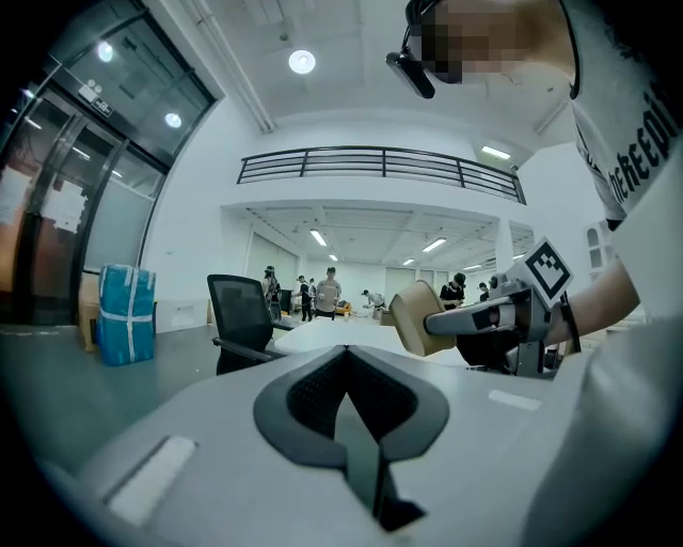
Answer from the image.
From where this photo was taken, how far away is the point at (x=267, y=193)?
247 cm.

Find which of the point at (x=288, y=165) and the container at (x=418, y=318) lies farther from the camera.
The point at (x=288, y=165) is more distant.

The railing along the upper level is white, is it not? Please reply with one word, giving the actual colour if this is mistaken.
Black

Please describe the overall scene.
The photo shows a spacious indoor room with a high ceiling, an upper level with a railing, and glass doors on the left. A person stands close by on the right beside a table, near a gripper device bearing a square marker. Several other people are visible in the background.

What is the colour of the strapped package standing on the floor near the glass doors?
Blue

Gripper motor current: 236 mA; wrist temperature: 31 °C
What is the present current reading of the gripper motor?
236 mA

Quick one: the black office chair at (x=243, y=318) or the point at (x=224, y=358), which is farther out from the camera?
That would be the black office chair at (x=243, y=318).

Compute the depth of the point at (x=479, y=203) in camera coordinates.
It's roughly 214 cm from the lens.

